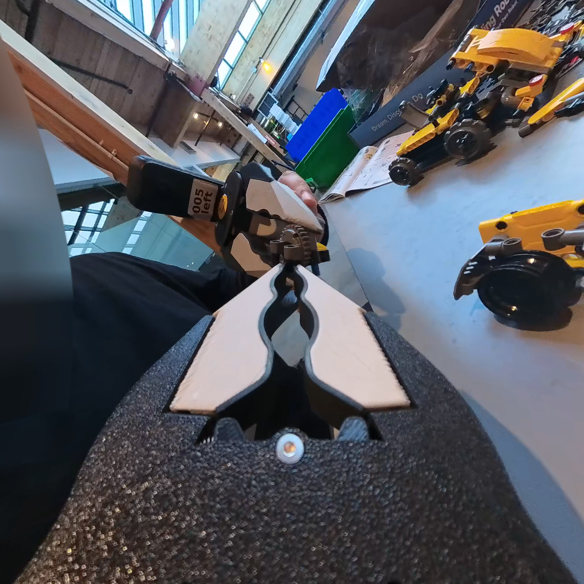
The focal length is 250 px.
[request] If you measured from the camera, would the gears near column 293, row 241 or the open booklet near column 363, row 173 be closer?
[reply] Should be the gears.
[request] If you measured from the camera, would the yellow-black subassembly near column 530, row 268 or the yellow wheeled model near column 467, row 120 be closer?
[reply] Should be the yellow-black subassembly.
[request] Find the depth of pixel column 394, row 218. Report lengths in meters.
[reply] Looks like 0.307 m.
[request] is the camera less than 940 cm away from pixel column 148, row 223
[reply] yes
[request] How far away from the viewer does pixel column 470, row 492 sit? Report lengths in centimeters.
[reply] 4.9 cm or so.
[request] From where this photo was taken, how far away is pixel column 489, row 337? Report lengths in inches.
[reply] Looks like 5.4 in.
